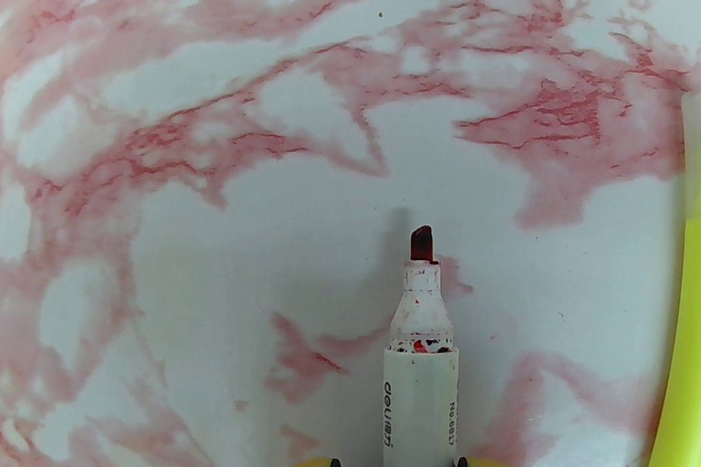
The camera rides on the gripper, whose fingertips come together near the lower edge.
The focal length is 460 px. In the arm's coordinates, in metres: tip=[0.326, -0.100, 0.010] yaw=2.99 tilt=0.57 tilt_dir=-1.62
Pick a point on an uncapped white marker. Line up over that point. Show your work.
Uncapped white marker: pixel (420, 417)
Going straight down, the gripper lands at: (373, 461)
Gap right in the picture ~ 0.010 m
Gap up in the picture ~ 0.014 m
Picture right, in the arm's axes = (cos(yaw), sin(yaw)) = (cos(2.99), sin(2.99)) = (-0.989, 0.151)
Picture up, in the arm's axes = (-sin(yaw), cos(yaw)) = (-0.151, -0.989)
Move = gap right * picture right + gap up * picture up = 0.010 * (-0.989, 0.151) + 0.014 * (-0.151, -0.989) = (-0.012, -0.012) m
Target = tip + move = (0.326, -0.100) + (-0.012, -0.012) = (0.314, -0.112) m
Distance to move = sqrt((-0.012)**2 + (-0.012)**2) = 0.017 m
Lined up already (within 0.02 m)? 0.017 < 0.02, so yes
